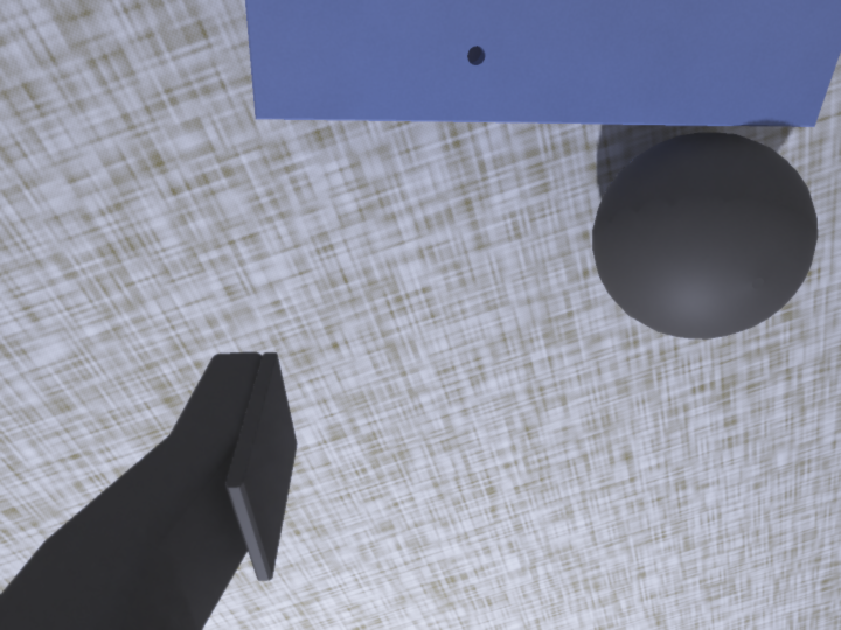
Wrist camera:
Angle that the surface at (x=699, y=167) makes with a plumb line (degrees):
25 deg
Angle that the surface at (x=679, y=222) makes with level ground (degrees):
50 deg
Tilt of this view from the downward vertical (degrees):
31 deg
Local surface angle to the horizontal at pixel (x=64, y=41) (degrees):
0 deg
